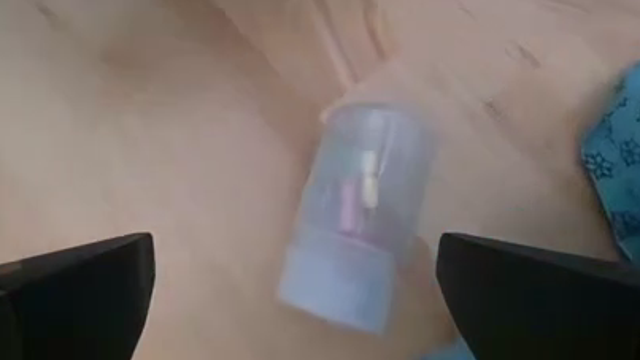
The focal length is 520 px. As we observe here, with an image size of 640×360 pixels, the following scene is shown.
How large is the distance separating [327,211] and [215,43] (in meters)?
0.073

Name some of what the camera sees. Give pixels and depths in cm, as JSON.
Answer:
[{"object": "vial", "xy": [361, 216], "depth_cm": 16.7}]

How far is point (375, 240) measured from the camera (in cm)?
16.9

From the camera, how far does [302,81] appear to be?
0.180 meters

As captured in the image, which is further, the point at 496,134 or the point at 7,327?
the point at 496,134

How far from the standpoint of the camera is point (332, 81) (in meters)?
0.181

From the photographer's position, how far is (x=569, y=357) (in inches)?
3.18

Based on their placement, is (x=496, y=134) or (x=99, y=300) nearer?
(x=99, y=300)

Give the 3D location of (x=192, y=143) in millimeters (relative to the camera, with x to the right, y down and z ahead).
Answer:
(-44, -13, 172)

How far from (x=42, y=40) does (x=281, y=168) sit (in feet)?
0.329

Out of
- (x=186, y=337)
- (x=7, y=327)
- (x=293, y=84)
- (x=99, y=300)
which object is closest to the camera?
(x=7, y=327)

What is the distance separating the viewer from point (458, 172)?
17.8cm

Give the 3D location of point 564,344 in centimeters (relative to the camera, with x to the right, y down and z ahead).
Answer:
(3.6, 2.4, 8.1)

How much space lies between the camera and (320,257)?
0.525 ft

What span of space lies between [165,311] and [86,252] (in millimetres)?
83

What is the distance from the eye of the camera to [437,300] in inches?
6.63

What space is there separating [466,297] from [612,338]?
34mm

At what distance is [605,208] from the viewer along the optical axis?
173 millimetres
